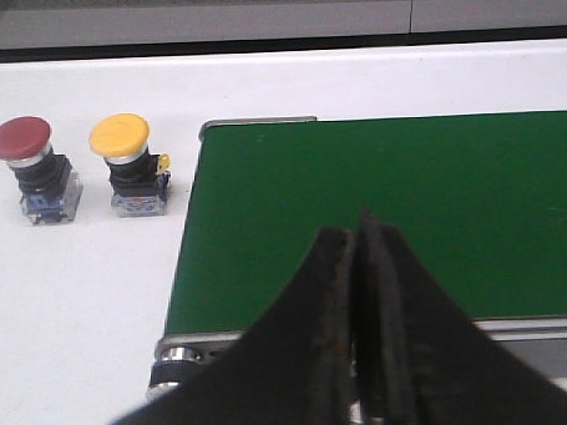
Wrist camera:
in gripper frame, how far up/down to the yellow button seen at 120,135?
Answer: down: 7.4 centimetres
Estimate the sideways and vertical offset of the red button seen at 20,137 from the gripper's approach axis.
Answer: left: 21.2 centimetres, down: 7.5 centimetres
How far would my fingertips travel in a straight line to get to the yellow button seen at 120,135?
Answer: 32.6 centimetres
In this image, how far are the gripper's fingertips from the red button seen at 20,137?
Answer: 35.9 centimetres
